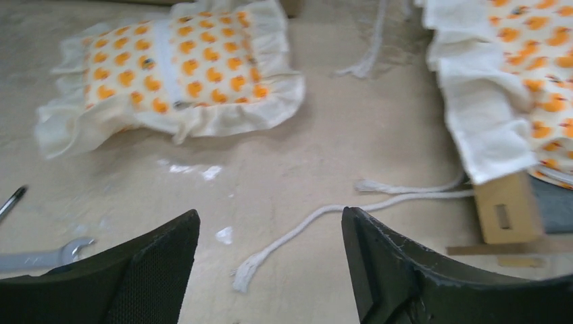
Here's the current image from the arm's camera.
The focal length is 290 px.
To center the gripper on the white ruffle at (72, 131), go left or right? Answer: Easy: left.
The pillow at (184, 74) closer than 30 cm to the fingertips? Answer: Yes
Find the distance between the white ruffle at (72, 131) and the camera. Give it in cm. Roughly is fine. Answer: I'd say 26 cm.
